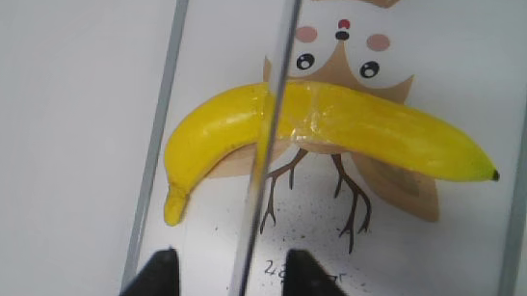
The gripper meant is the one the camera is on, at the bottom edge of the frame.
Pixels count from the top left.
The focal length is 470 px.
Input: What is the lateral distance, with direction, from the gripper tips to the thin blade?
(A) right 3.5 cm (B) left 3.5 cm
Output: (A) right 3.5 cm
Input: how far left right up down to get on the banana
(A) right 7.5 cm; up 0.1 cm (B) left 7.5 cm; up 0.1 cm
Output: (A) right 7.5 cm; up 0.1 cm
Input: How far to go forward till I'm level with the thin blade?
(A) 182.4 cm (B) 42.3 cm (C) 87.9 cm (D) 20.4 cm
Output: (D) 20.4 cm
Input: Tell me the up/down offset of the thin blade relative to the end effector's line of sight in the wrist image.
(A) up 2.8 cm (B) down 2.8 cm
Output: (A) up 2.8 cm
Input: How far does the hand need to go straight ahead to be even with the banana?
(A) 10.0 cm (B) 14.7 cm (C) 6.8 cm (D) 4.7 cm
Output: (B) 14.7 cm
